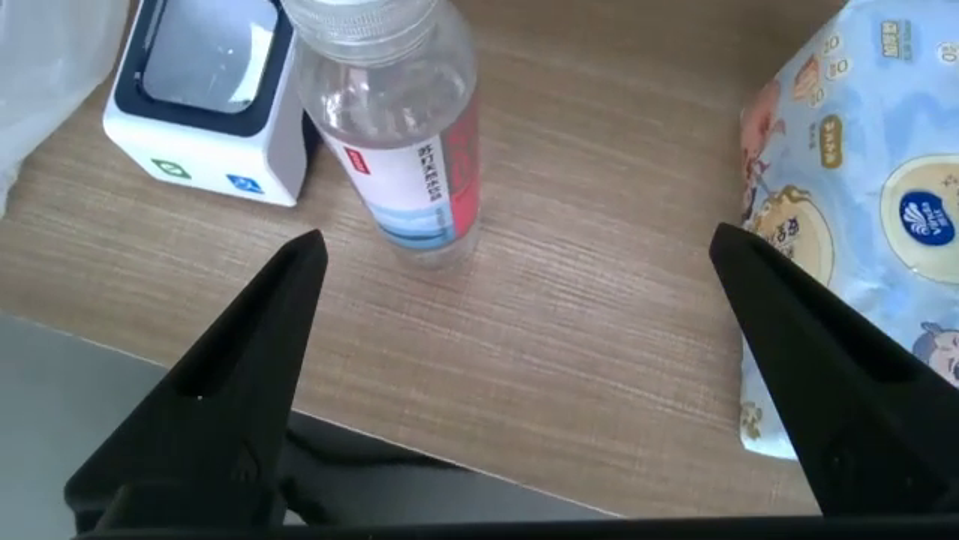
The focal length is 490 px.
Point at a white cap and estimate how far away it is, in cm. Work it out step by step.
Location: (354, 29)
Edges: (297, 30), (427, 30)
Size in pixels = 427 - 297 = 130 px
True size ~ 3.1 cm
Depth = focal length * true size / size in pixels = 490 * 3.1 / 130 = 11.7 cm
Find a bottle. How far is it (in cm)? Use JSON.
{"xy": [384, 50], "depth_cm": 12.0}
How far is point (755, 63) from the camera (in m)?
0.322
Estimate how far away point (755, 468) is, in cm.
26.8
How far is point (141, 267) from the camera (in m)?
0.291
